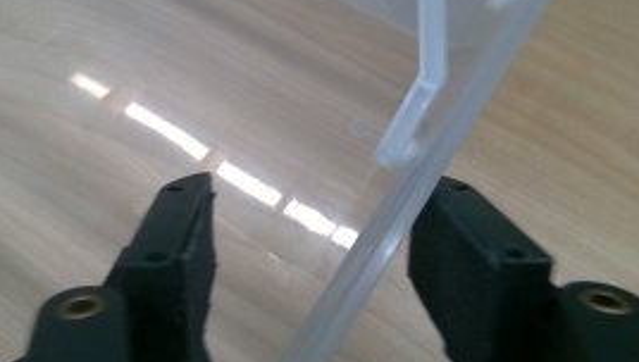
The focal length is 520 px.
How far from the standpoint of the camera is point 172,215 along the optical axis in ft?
0.274

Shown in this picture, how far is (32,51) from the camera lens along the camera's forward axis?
20.9 centimetres

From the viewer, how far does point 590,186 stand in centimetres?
21.3

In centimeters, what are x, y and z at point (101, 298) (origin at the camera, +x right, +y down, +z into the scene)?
(-2.9, 1.6, 6.6)

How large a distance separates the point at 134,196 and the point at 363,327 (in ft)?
0.305

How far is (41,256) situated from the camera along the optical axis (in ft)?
0.556

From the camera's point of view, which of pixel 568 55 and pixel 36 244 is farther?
pixel 568 55

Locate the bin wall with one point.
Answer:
(399, 213)

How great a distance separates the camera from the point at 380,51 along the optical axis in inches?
9.29

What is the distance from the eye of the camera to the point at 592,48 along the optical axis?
0.250 m

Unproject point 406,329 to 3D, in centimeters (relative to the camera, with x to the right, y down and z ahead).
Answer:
(2.8, 5.0, 17.6)

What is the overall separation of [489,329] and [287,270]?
110 millimetres

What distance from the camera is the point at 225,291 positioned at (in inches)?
6.81

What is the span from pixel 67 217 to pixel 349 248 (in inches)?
3.97

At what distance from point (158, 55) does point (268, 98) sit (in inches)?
2.03

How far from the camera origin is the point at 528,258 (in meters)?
0.075

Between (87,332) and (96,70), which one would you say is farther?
(96,70)

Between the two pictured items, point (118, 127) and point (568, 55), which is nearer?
point (118, 127)
